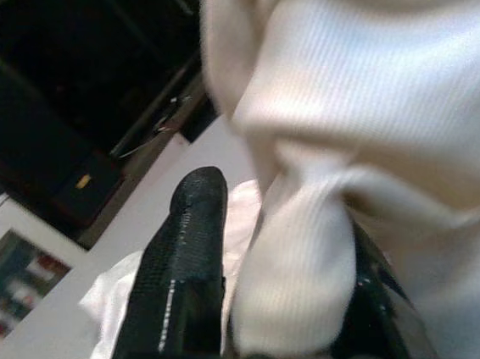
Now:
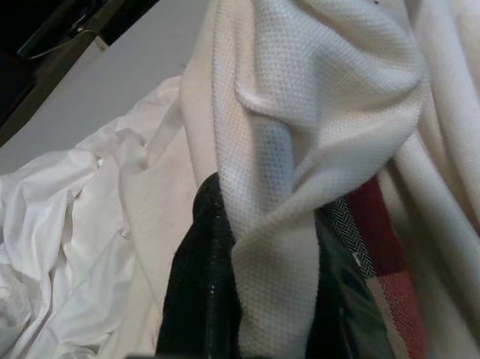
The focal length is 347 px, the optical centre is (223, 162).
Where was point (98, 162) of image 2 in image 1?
hidden
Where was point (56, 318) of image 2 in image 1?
out of view
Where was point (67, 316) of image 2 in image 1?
out of view
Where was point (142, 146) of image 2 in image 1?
hidden
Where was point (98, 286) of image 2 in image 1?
out of view
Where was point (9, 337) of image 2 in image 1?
out of view
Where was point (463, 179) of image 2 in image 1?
out of view
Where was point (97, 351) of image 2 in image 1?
out of view
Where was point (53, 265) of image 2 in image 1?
out of view
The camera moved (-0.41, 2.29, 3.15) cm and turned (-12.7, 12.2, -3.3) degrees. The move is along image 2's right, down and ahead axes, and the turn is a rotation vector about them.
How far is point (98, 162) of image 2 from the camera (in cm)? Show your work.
In image 1: hidden, so can't triangulate
Estimated depth ≈ 35.6 cm
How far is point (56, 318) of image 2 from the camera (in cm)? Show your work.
In image 1: out of view, so can't triangulate
Estimated depth ≈ 24.5 cm
